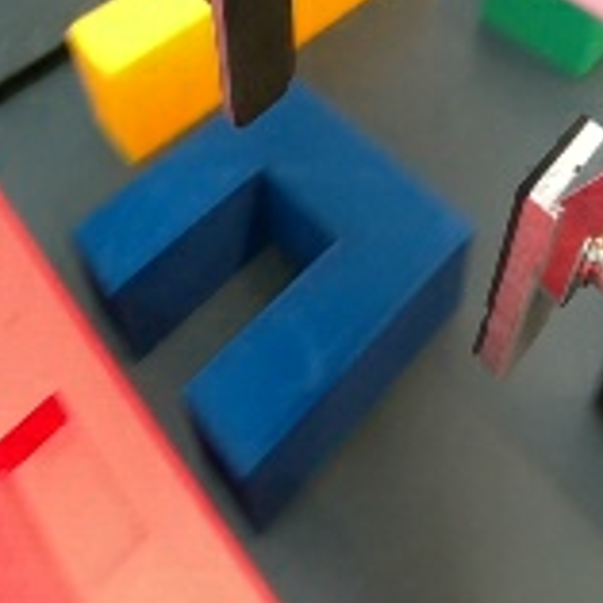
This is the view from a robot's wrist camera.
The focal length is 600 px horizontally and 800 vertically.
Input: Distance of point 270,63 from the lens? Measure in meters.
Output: 0.159
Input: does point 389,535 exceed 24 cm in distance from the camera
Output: No.
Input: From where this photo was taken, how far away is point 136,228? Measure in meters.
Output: 0.213
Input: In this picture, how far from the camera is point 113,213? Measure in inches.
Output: 8.5
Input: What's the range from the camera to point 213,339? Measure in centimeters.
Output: 22.5
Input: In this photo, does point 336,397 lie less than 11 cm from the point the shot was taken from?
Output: No.
